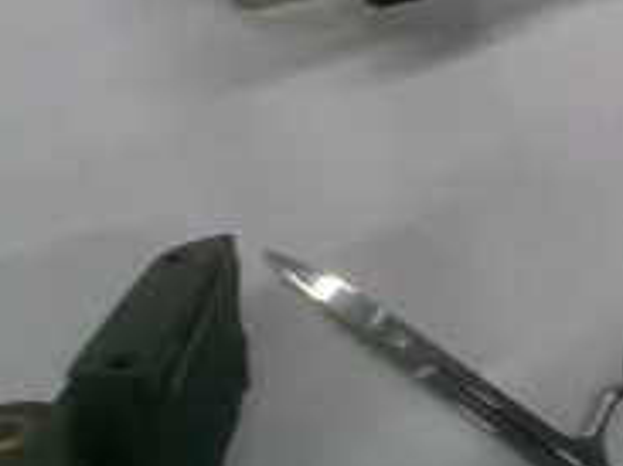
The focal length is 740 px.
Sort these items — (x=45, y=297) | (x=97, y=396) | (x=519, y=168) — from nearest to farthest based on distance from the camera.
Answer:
(x=97, y=396)
(x=45, y=297)
(x=519, y=168)

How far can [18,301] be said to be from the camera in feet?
0.375

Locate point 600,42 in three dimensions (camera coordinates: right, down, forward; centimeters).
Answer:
(6.1, -4.0, 15.1)

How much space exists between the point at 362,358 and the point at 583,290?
0.044 meters

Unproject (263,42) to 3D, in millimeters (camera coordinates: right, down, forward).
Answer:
(-8, -35, 136)

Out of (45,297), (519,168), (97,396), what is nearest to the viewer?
(97,396)

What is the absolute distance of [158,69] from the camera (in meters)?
0.131

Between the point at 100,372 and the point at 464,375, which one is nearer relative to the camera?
the point at 100,372

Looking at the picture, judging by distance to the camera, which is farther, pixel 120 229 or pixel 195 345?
pixel 120 229

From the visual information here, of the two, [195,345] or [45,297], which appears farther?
[45,297]

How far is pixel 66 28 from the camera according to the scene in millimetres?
130

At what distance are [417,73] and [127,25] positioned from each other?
2.09 inches

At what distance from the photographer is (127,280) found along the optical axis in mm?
118

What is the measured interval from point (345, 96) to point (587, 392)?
2.67 inches

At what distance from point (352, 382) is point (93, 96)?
6.4 cm

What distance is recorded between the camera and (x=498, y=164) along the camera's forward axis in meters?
0.136

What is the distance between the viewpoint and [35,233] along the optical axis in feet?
0.387

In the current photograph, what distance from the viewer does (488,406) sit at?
0.120m

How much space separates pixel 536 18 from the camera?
14.9 cm

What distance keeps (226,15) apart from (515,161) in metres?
0.060

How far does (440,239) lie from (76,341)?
62 millimetres

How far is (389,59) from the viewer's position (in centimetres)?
14.0

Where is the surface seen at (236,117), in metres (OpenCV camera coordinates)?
(-0.013, -0.020, 0.130)
